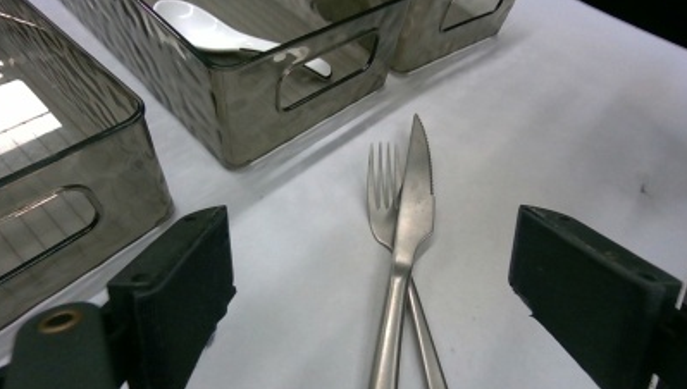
<question>What's the straight distance from the knife seen at (410,219) over to the surface at (391,198)?
a. 1.2cm b. 2.4cm</question>
<answer>b</answer>
<question>how far away is the surface at (672,377) from the camera in this shot
a. 3.2cm b. 6.0cm</question>
<answer>b</answer>
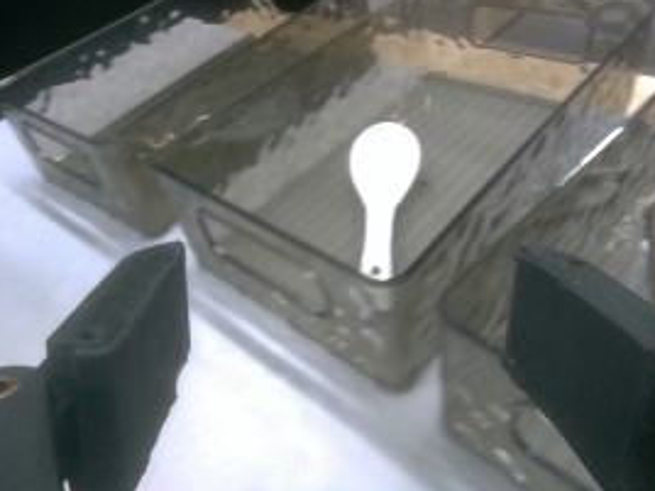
<question>What's the straight distance from the surface at (358,294) over to the white spoon seen at (382,179)?
a. 6.8cm b. 28.0cm c. 13.8cm</question>
<answer>c</answer>
<question>how far away is the white spoon seen at (382,179) from the camera in this shot
a. 61.7cm b. 32.2cm</question>
<answer>b</answer>
